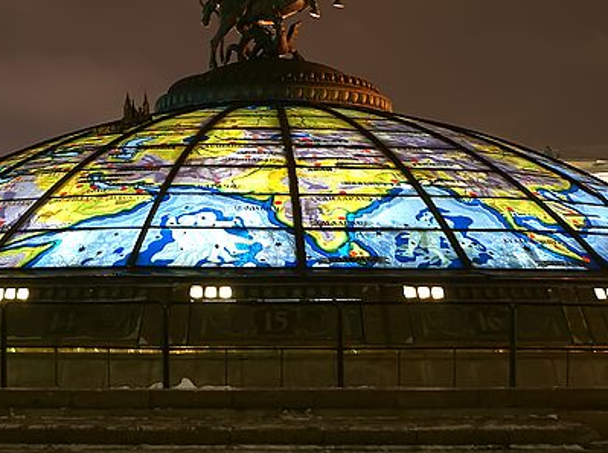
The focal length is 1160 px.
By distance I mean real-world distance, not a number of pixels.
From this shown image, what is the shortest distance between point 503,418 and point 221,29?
1294 cm

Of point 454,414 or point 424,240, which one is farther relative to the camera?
point 424,240

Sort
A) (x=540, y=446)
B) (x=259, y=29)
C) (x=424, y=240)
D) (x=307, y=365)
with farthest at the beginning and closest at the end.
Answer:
1. (x=259, y=29)
2. (x=424, y=240)
3. (x=307, y=365)
4. (x=540, y=446)

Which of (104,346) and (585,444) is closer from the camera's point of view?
(585,444)

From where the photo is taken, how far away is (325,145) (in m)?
18.4

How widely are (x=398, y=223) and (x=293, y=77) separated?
20.6ft

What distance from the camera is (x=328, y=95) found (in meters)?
21.5

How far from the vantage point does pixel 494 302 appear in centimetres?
1317

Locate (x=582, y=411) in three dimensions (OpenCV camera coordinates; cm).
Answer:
(271, 180, 1146)

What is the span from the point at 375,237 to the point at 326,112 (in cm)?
571

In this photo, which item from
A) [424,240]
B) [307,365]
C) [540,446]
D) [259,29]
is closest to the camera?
[540,446]

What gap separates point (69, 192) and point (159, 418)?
22.5 ft

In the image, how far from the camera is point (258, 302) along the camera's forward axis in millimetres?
13839

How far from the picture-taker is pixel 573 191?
18608mm

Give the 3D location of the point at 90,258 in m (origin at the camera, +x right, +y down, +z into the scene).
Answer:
(-2.81, 0.42, 15.24)

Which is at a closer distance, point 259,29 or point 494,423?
point 494,423

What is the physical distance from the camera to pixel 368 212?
16.1 m

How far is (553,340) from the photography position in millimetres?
13997

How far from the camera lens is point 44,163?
62.3 ft

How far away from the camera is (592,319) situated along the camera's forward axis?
14415mm

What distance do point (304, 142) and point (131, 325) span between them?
18.5 ft

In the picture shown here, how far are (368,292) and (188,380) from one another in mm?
2828

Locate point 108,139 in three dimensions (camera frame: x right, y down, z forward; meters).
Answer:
(-3.33, -1.48, 19.72)
